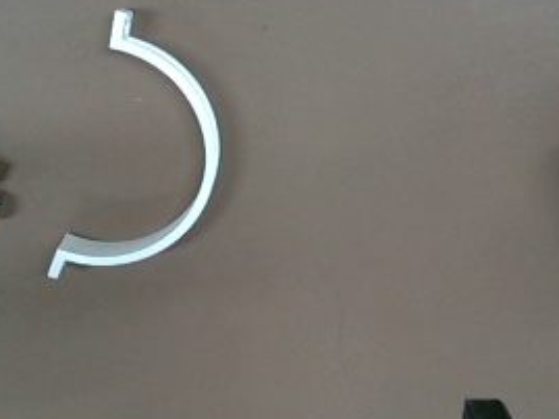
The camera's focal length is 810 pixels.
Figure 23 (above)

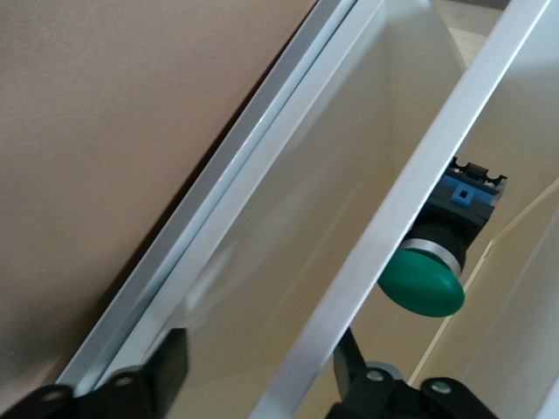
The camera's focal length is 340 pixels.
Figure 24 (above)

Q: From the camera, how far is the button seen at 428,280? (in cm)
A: 15.2 cm
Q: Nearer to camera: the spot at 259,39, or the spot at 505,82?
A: The spot at 259,39
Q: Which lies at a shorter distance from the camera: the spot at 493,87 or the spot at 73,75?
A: The spot at 73,75
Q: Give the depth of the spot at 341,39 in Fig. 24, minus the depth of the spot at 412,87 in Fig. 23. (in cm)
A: -39.6 cm
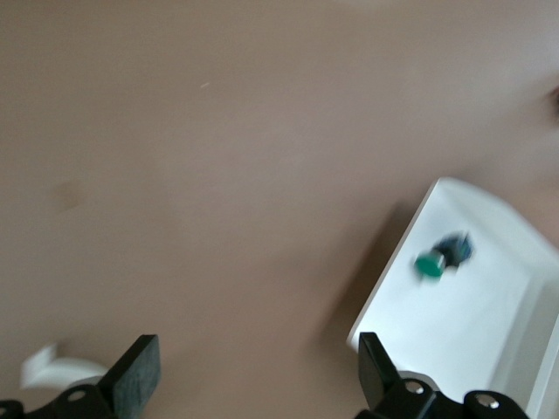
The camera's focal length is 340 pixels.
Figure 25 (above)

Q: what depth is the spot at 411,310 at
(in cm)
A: 46.1 cm
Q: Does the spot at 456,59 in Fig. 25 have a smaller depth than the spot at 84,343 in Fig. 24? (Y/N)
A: N
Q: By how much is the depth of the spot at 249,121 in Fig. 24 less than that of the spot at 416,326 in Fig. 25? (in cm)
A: 31.2 cm
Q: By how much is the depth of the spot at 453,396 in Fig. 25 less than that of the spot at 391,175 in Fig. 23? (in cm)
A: 11.1 cm
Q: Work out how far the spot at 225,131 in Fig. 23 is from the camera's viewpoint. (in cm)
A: 56.0 cm
